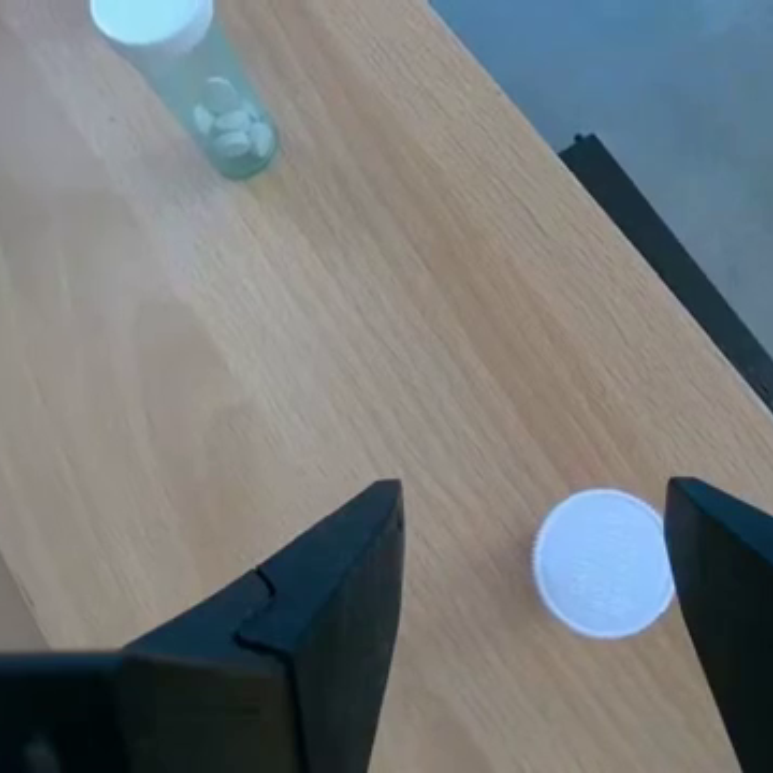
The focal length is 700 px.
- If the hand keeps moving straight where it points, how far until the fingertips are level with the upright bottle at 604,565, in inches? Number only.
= 0.4
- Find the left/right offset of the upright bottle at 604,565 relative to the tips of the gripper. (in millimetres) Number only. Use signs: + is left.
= -12
